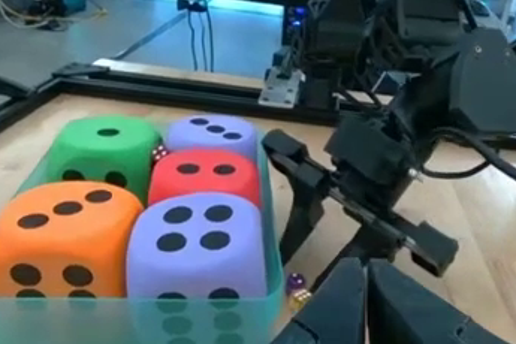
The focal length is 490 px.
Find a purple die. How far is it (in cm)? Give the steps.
Pixel: (193, 253)
Opposite edges: (129, 246), (262, 246)
Span in pixels = 262 - 129 = 133 px
Actual span ≈ 7.7 cm
Depth = focal length · actual span / span in pixels = 490 · 7.7 / 133 = 28.4 cm
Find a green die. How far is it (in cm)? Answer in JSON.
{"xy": [103, 145], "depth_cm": 38.8}
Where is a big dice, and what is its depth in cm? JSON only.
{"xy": [62, 229], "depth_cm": 28.6}
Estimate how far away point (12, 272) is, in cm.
27.9
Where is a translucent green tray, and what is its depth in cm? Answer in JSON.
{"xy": [41, 335], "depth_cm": 28.4}
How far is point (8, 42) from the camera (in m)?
3.576
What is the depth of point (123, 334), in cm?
27.8
